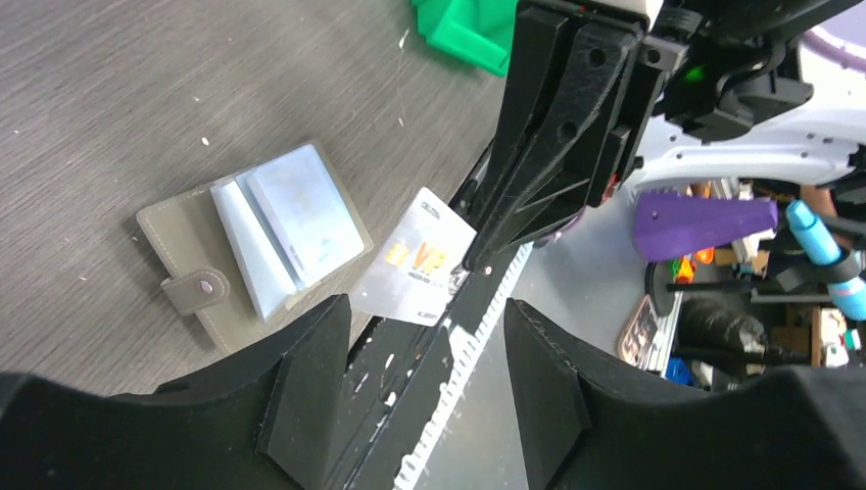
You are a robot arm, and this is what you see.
Question: is it lined up with the pale credit card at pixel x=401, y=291 within 1 centimetre or not
Reply YES or NO.
Answer: NO

Question: How much distance separates the camera from the pale credit card (cm)?
Answer: 19.2

Question: fingers to the grey-olive bifold card holder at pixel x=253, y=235 how far
In cm, please.
Answer: 20.1

